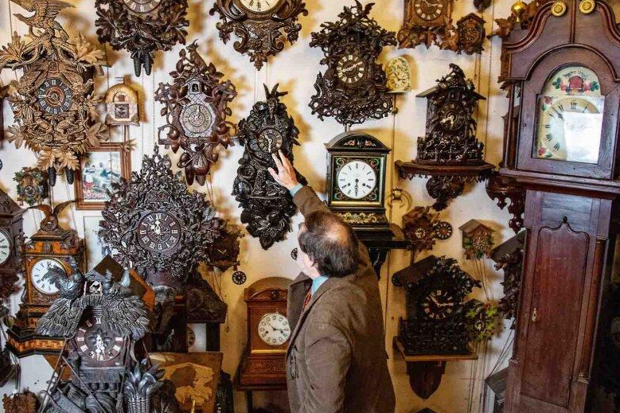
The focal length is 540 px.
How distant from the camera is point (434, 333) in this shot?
3.48 m

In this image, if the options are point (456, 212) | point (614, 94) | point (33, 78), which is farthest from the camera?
point (456, 212)

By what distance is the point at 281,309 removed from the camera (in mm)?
3242

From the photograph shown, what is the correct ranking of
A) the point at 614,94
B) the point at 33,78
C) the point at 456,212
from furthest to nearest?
the point at 456,212
the point at 33,78
the point at 614,94

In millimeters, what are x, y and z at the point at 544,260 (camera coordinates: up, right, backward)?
(-274, 1184, -2838)

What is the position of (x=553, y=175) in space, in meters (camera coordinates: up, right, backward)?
(0.15, 1.18, -2.72)

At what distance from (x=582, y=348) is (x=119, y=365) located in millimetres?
2219

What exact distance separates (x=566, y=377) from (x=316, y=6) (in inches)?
96.5

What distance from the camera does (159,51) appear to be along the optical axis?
127 inches

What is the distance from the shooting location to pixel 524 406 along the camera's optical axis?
9.76 ft

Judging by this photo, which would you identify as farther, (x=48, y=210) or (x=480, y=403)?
(x=480, y=403)

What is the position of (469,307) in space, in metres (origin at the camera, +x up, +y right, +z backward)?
(-0.63, 0.99, -3.46)

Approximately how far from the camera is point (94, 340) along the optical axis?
2300 millimetres

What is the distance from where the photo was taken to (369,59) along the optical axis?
319cm

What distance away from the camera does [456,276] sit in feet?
11.1

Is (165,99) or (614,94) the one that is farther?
(165,99)

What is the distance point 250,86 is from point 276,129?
372 mm

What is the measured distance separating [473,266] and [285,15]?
1.99m

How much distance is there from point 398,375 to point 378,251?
1.04 m

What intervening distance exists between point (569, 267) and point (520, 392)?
73cm

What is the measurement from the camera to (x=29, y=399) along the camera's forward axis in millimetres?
3443

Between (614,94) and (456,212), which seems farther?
(456,212)

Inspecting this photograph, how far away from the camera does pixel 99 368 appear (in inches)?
91.3
